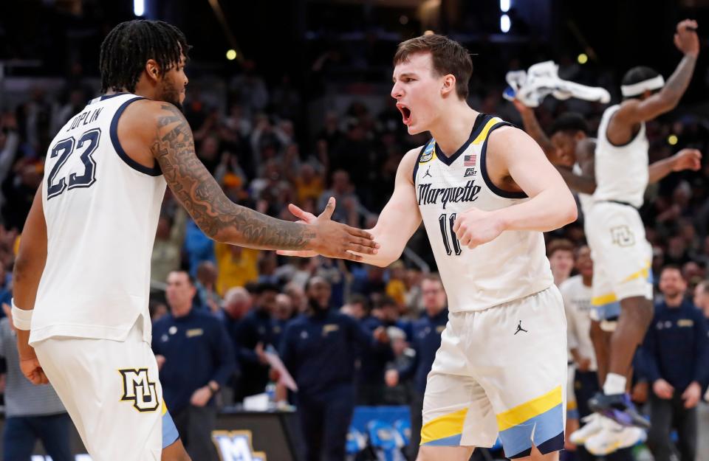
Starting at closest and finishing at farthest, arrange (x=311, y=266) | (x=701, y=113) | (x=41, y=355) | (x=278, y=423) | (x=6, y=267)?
(x=41, y=355)
(x=278, y=423)
(x=6, y=267)
(x=311, y=266)
(x=701, y=113)

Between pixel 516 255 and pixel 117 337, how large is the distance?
6.29 feet

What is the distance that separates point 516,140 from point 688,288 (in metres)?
10.6

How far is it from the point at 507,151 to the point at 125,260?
1.78 meters

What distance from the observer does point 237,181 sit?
15477 mm

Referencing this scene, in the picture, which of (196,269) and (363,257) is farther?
(196,269)

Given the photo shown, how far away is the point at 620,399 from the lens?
7.83 m

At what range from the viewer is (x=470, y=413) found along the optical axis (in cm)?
475

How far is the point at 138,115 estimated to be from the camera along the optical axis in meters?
3.96

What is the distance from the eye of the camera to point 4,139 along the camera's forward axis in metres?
15.9

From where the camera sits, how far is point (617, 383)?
781 centimetres

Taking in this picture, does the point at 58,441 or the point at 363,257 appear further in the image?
the point at 58,441

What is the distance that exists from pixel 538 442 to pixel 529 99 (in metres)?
4.16

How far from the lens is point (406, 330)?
41.9ft

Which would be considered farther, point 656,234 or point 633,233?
point 656,234

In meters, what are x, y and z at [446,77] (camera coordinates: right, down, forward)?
(0.45, -0.76, 4.83)

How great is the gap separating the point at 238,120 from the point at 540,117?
243 inches

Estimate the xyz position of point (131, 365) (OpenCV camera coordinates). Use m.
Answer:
(-0.89, 0.54, 3.88)

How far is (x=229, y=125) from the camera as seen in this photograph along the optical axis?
57.7ft

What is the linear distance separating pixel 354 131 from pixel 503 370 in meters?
13.9

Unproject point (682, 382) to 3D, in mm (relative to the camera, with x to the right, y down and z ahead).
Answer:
(3605, 1671, 10734)

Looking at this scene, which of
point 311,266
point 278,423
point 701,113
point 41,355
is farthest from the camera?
point 701,113

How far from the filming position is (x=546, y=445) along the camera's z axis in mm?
4551
